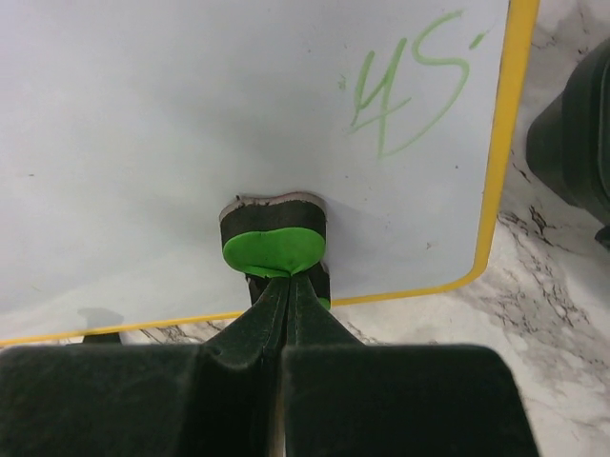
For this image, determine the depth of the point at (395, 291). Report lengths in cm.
About 19.7 centimetres.
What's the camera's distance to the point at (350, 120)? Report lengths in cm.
About 11.8 centimetres.
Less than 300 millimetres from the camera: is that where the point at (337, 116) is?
Yes.
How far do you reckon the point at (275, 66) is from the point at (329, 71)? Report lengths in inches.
About 0.6 inches.
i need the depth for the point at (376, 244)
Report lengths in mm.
About 166 millimetres.
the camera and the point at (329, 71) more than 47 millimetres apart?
Yes.
